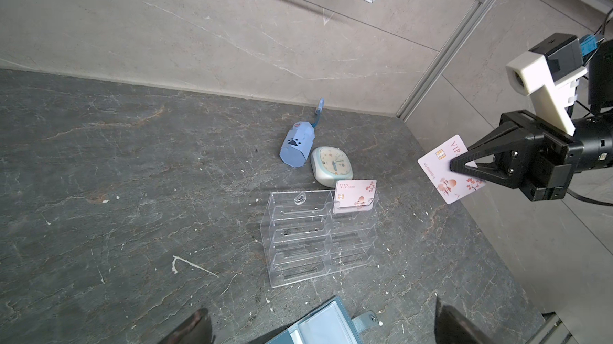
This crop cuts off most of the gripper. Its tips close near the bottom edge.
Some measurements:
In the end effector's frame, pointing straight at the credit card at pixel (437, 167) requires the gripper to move down.
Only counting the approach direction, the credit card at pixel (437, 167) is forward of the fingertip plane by 22.1cm.
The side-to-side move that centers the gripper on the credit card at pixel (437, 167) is 14.8cm right.
